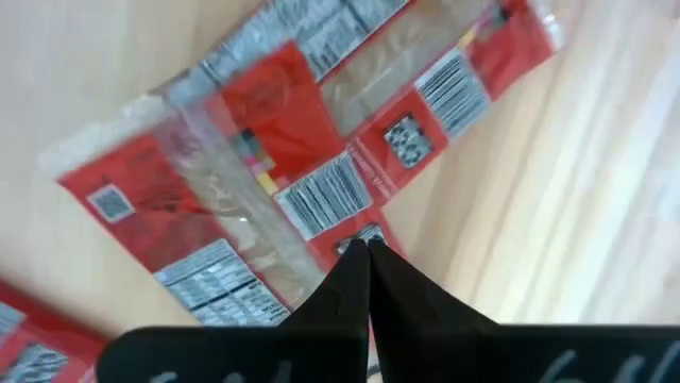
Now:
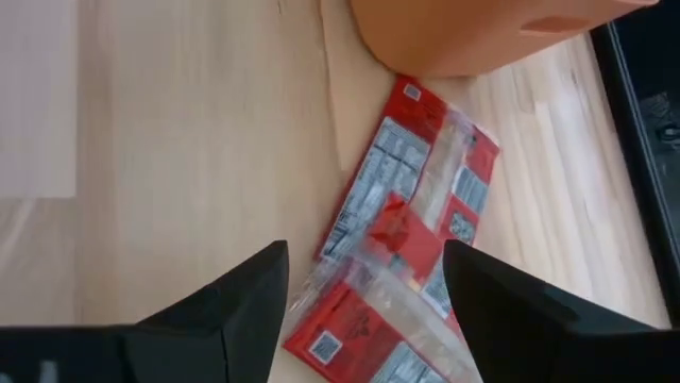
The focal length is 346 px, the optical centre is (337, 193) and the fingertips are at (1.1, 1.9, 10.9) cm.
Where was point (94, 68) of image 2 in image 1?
out of view
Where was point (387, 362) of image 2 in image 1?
[197, 253]
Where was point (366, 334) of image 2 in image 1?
[172, 211]
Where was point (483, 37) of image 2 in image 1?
out of view
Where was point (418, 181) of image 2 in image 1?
[360, 45]
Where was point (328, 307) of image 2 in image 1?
[120, 160]
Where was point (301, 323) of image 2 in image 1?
[81, 164]
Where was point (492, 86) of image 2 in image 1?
out of view
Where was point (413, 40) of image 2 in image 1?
out of view
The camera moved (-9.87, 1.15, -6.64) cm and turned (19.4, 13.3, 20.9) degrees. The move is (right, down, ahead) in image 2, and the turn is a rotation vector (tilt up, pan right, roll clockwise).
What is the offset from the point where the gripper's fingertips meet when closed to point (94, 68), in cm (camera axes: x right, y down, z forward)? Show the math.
Same point in image 1: out of view, so can't triangulate
Estimated depth: about 16.7 cm
Right of the camera: about -11.9 cm
Down from the camera: about -6.1 cm
Offset = (right, down, depth) - fingertips = (-11.9, -6.1, 16.7) - (1.1, 1.9, 10.9) = (-13.0, -8.0, 5.8) cm
Between the fingers? no
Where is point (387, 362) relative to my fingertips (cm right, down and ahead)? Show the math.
Same point in image 1: (197, 253)
Lens distortion: small
Without the rotation = (197, 253) rotated by (-19.4, -13.3, -20.9) degrees = (126, 486)
Parallax in x = 126 - 387 = -261 px
Pixels from centre = 126 - 337 = -211 px
Depth = (focal length * move right - pixels from centre * move ahead) / parallax = (346 * (-9.87) - (-211) * (-6.64)) / (-261) = (-3415.02 - 1401.04) / (-261) = -4816.06 / (-261) = 18.5 cm
Right of the camera = (x - centre x) * depth / focal length = (387 - 337) * 18.5 / 346 = 2.7 cm
Down from the camera = (y - centre y) * depth / focal length = (362 - 193) * 18.5 / 346 = 9.0 cm
Offset = (right, down, depth) - fingertips = (2.7, 9.0, 18.5) - (1.1, 1.9, 10.9) = (1.6, 7.1, 7.6) cm
Between the fingers? no
